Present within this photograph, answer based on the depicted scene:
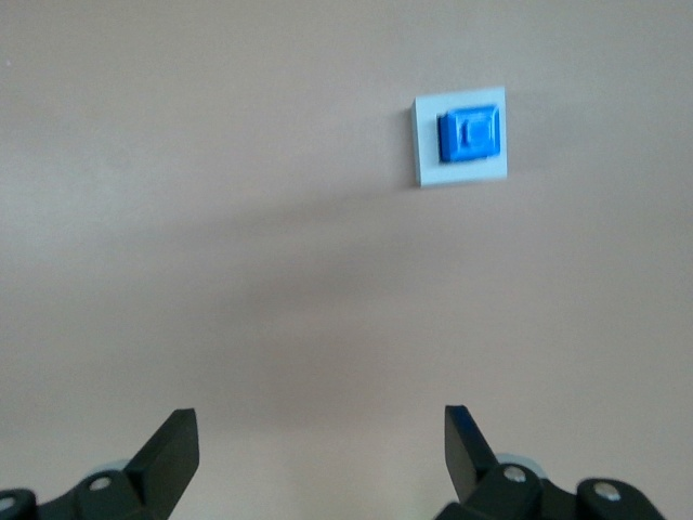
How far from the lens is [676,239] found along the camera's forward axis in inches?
20.27

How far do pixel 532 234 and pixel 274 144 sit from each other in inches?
13.65

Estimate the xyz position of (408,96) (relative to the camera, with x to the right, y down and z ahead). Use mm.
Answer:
(70, -199, 506)

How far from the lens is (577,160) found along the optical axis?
508mm

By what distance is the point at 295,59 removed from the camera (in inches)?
19.92

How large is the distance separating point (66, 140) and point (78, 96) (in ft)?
0.191

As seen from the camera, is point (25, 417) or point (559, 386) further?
point (25, 417)

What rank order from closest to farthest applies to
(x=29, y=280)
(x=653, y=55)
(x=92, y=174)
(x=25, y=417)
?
(x=653, y=55), (x=92, y=174), (x=29, y=280), (x=25, y=417)

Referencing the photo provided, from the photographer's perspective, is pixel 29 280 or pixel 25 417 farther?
pixel 25 417

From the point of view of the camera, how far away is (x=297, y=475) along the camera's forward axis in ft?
2.041

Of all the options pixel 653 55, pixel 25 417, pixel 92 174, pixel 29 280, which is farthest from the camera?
pixel 25 417

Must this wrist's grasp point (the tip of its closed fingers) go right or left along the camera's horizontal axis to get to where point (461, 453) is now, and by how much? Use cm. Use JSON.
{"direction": "right", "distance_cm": 4.1}

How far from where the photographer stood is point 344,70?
50.5 cm

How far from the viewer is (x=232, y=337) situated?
1.916ft

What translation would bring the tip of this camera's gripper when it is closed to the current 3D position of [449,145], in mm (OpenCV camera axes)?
(110, -171, 270)

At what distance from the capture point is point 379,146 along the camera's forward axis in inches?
20.53

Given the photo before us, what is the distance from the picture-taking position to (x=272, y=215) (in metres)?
0.550

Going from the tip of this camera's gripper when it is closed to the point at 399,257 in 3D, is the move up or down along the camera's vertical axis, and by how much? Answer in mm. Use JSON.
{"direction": "up", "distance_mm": 58}

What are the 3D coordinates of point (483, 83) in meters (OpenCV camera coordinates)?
(0.158, -0.211, 0.496)

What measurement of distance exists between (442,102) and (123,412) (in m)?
0.613

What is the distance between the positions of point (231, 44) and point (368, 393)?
489 mm

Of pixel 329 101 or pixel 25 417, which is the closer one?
pixel 329 101

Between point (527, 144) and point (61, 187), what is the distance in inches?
23.96

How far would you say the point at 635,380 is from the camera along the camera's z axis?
1.823 feet

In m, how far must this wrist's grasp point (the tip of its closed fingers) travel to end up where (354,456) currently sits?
0.510

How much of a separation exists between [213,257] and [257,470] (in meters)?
0.329

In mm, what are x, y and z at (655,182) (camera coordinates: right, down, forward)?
(372, -95, 505)
